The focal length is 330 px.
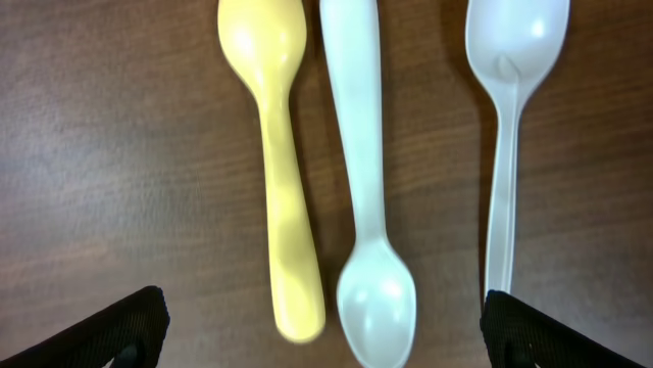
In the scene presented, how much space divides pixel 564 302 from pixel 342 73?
14.0 cm

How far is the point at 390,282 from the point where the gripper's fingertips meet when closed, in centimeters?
4.9

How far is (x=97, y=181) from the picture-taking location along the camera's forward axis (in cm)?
14.3

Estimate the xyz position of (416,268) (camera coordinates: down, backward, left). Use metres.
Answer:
(0.037, -0.145, -0.041)

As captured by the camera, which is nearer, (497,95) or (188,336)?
(497,95)

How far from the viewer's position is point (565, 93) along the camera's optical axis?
0.135 metres

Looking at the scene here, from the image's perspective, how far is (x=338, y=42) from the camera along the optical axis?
126 millimetres

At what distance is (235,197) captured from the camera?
143 millimetres

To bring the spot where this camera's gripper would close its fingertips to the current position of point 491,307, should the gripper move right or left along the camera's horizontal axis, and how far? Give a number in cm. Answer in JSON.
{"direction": "right", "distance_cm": 4.6}

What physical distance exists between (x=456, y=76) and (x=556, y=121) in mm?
46

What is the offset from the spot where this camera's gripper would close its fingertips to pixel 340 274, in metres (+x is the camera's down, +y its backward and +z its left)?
(0.005, -0.051, -0.008)

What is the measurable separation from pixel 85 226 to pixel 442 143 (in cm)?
15.9

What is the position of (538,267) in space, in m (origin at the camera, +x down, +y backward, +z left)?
(0.037, -0.145, -0.095)

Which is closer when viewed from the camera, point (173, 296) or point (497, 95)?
point (497, 95)

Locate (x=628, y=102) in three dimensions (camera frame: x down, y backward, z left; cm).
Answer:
(-3.3, -13.5, -12.6)

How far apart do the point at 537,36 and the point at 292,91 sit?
95 millimetres

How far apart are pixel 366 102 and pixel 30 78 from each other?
141 mm

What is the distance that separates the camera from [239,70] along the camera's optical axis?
127 mm

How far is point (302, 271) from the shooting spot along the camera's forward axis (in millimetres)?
138

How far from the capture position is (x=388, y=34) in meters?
0.133

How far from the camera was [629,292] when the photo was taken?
14.5cm

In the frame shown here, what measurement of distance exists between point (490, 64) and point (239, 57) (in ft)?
0.315

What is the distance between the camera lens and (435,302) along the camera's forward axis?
0.483 ft

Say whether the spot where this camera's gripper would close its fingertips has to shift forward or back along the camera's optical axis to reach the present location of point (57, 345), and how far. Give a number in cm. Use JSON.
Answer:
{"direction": "back", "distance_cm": 3.4}
